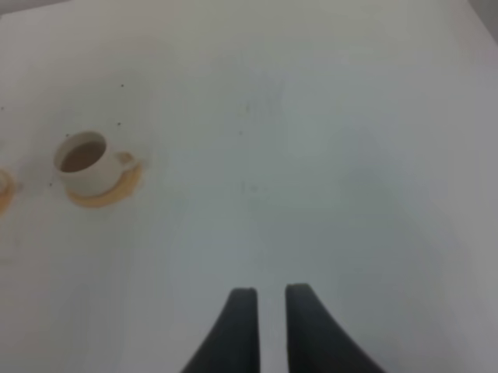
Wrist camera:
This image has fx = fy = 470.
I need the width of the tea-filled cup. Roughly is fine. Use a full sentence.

Edge to edge, the tea-filled cup spans 7 centimetres.

